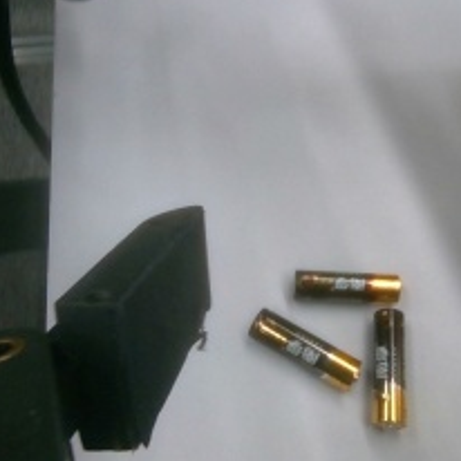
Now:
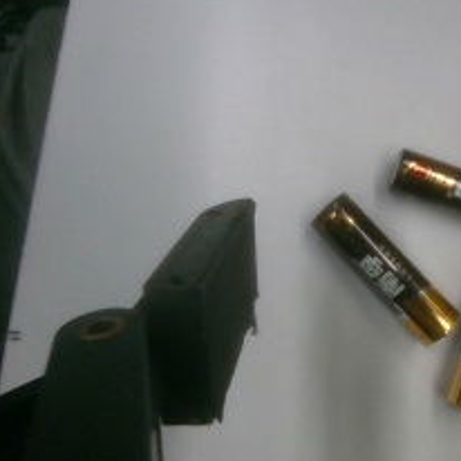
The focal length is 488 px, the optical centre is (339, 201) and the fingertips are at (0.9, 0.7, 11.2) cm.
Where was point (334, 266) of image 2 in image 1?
[267, 357]
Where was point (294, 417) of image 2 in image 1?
out of view
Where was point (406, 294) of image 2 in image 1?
[322, 358]
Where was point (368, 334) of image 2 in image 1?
[299, 397]
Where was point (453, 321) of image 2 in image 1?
[358, 367]
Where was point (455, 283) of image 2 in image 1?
[353, 343]
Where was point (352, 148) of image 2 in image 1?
[263, 281]
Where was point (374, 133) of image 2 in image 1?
[275, 266]
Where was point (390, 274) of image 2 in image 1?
[308, 348]
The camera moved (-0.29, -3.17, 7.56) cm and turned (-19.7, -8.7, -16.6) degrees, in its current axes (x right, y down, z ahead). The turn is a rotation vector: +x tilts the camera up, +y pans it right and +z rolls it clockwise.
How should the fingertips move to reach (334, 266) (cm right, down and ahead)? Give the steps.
Same point in image 1: (267, 357)
Lens distortion: small
With the camera's turn undone = (267, 357) rotated by (19.7, 8.7, 16.6) degrees = (327, 170)
Shift in y = 170 - 266 = -96 px
Pixels from centre = 170 - 201 = -31 px
Depth = (focal length * move down - pixels from centre * move ahead) / shift = (488 * (-3.17) - (-31) * 7.56) / (-96) = (-1546.96 - (-234.36)) / (-96) = -1312.6 / (-96) = 13.7 cm
Right of the camera = (x - centre x) * depth / focal length = (334 - 339) * 13.7 / 488 = -0.1 cm
Down from the camera = (y - centre y) * depth / focal length = (266 - 201) * 13.7 / 488 = 1.8 cm
Offset = (right, down, depth) - fingertips = (-0.1, 1.8, 13.7) - (0.9, 0.7, 11.2) = (-1.0, 1.1, 2.5) cm
Between the fingers? no
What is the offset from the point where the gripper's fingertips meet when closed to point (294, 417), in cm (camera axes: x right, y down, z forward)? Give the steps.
Same point in image 1: out of view, so can't triangulate
Depth ~ 13.4 cm
Right of the camera = (x - centre x) * depth / focal length = (294 - 339) * 13.4 / 488 = -1.2 cm
Down from the camera = (y - centre y) * depth / focal length = (417 - 201) * 13.4 / 488 = 5.9 cm
Offset = (right, down, depth) - fingertips = (-1.2, 5.9, 13.4) - (0.9, 0.7, 11.2) = (-2.1, 5.2, 2.2) cm
Between the fingers? no
